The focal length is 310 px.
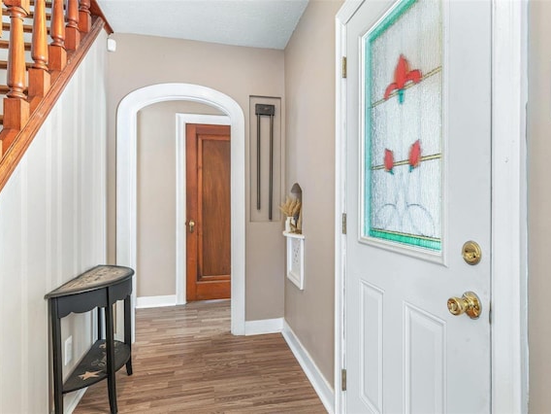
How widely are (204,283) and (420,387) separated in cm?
311

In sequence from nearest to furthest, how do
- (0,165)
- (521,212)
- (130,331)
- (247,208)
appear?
(521,212) < (0,165) < (130,331) < (247,208)

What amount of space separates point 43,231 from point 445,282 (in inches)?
71.4

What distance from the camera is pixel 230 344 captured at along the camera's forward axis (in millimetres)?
2664

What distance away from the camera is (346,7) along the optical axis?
1578 millimetres

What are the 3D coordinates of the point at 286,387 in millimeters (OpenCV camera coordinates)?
(76, 1191, 2057)

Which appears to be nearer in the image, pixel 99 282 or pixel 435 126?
pixel 435 126

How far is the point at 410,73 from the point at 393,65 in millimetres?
133

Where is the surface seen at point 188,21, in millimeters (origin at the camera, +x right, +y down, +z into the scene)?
(-682, -1456, 2474)

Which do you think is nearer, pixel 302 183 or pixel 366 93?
pixel 366 93

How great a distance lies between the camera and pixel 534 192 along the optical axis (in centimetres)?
71

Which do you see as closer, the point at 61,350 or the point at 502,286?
the point at 502,286

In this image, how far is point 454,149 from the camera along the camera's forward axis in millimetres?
921

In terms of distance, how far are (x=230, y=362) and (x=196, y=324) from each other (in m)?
0.89

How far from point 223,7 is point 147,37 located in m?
0.81

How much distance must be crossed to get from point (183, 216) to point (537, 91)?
139 inches

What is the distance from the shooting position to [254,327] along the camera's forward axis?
2852mm

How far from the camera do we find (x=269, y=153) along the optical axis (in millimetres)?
2894

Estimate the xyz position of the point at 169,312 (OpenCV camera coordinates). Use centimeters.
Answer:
(-118, 117, 349)

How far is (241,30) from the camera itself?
8.48 ft

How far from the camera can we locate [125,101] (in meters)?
2.61

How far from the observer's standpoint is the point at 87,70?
220cm

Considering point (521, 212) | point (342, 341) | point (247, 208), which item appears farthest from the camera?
point (247, 208)
